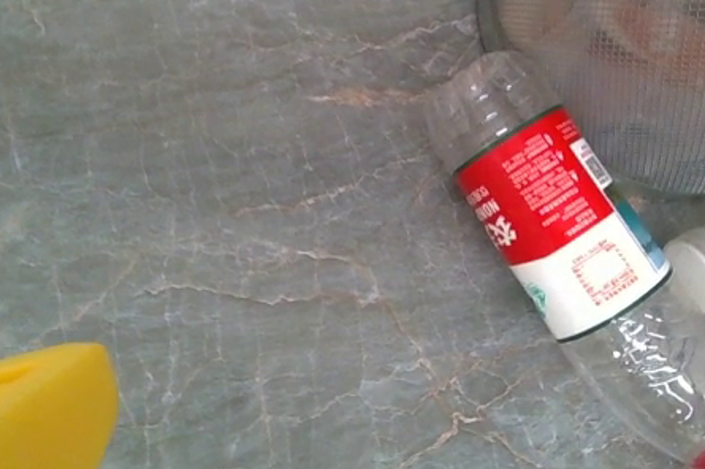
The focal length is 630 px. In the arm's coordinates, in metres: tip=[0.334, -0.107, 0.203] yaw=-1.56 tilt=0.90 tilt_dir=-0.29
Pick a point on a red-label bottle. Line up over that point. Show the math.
Red-label bottle: pixel (556, 222)
Where the gripper would land: (274, 395)
Offset right in the image ≈ 0.108 m
Offset up in the image ≈ 0.067 m
Image right, in the arm's axes = (cos(yaw), sin(yaw)) = (cos(-1.56), sin(-1.56)) = (0.011, -1.000)
Image up, in the arm's axes = (-sin(yaw), cos(yaw)) = (1.000, 0.011)
Move = offset right * image right + offset up * image up = 0.108 * (0.011, -1.000) + 0.067 * (1.000, 0.011) = (0.068, -0.107) m
New position = tip + move = (0.334, -0.107) + (0.068, -0.107) = (0.402, -0.214) m
Length of the move = sqrt(0.068^2 + (-0.107)^2) = 0.127 m
Lined up before the move (within 0.02 m)? 0.127 >= 0.02, so no
